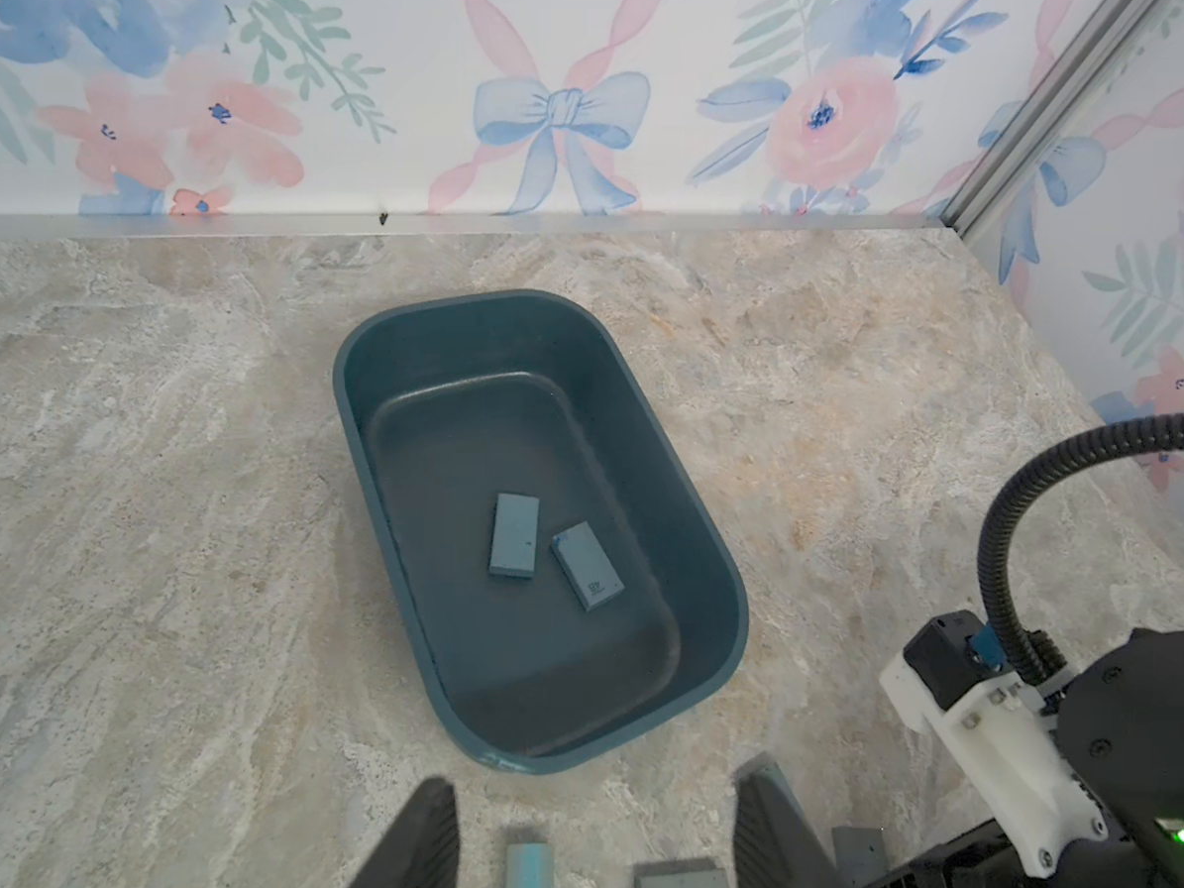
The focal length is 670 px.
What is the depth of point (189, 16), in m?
0.391
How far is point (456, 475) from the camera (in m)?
0.399
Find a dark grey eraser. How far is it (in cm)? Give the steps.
Pixel: (511, 551)
Opposite edges: (511, 576), (520, 495)
Span in the image = √((520 - 511)² + (576 - 495)²) = 81 px
True span ≈ 4.5 cm
Depth = focal length × true span / span in the image = 670 × 4.5 / 81 = 37.2 cm
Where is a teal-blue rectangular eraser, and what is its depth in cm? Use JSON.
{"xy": [531, 861], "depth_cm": 29.5}
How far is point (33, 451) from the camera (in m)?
0.345
